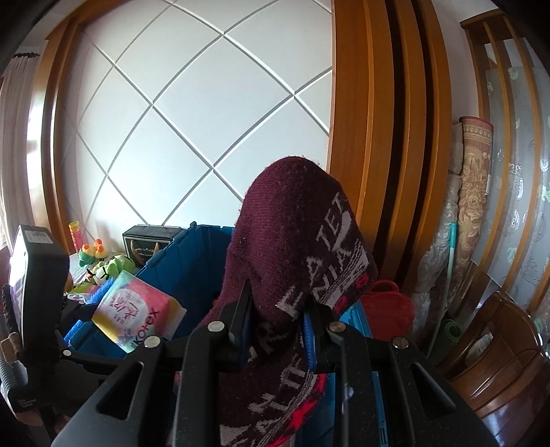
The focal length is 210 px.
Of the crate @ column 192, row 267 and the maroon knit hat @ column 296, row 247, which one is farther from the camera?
the crate
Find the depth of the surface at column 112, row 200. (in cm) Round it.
83 cm
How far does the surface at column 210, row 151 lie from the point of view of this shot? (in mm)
753 mm
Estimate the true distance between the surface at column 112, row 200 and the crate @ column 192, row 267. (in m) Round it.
0.71 m
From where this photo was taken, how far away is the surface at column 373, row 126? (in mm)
556 mm
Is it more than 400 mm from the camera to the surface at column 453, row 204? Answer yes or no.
yes
